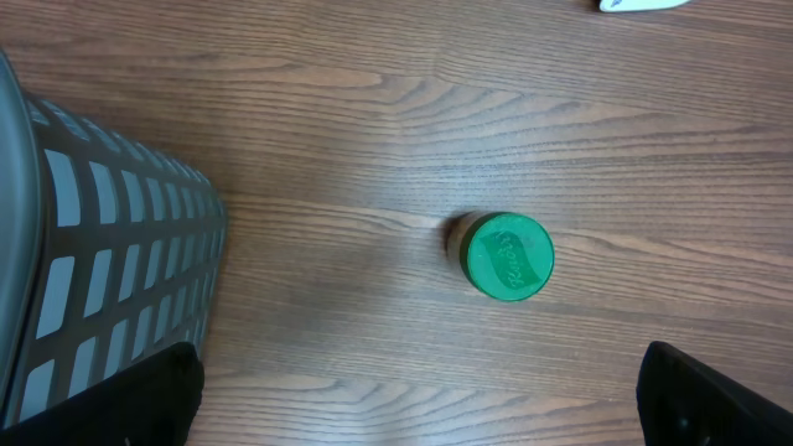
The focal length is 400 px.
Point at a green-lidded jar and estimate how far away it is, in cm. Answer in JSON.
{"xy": [499, 242], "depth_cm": 29.3}
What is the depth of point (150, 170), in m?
0.201
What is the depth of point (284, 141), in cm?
36.3
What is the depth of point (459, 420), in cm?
38.4
